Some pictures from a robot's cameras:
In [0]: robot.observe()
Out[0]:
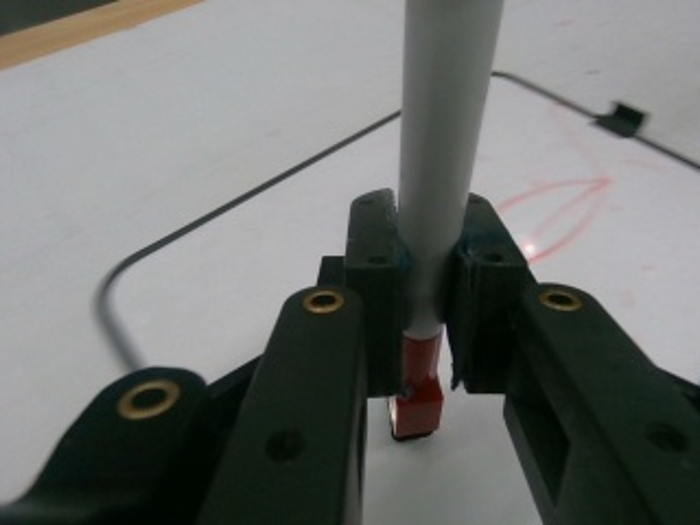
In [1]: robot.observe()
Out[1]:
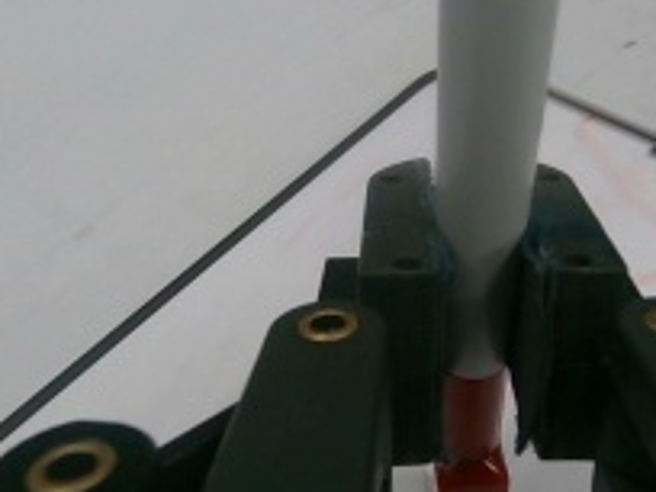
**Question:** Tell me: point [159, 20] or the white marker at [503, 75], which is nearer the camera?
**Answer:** The white marker at [503, 75]

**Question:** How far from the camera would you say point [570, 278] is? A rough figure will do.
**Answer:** Approx. 0.08 m

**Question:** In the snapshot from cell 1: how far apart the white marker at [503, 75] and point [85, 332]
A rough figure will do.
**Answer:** Approx. 0.12 m

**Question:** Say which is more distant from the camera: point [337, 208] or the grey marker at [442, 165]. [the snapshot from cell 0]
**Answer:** Point [337, 208]

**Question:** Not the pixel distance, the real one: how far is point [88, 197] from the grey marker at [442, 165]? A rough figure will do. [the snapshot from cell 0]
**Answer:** Approx. 0.18 m

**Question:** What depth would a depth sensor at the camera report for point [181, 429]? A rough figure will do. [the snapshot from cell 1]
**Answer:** Approx. 0.14 m

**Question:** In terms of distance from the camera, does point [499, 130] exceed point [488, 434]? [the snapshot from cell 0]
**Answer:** Yes

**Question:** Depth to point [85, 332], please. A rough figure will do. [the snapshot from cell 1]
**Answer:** Approx. 0.16 m

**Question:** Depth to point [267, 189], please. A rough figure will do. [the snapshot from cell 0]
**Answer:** Approx. 0.19 m

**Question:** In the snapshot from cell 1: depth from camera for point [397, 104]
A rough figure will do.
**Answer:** Approx. 0.19 m

